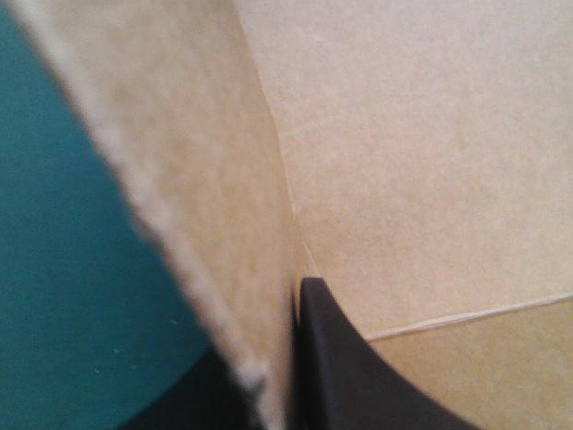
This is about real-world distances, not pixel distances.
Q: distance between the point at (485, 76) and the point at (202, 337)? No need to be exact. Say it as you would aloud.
one hundred sixty-three millimetres
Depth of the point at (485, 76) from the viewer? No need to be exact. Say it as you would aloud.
one hundred eighty-six millimetres
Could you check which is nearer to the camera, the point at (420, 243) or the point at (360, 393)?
the point at (360, 393)
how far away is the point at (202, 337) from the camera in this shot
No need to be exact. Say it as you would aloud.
two hundred six millimetres
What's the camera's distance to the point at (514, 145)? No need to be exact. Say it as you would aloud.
one hundred ninety millimetres
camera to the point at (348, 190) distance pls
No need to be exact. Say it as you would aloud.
one hundred ninety-five millimetres
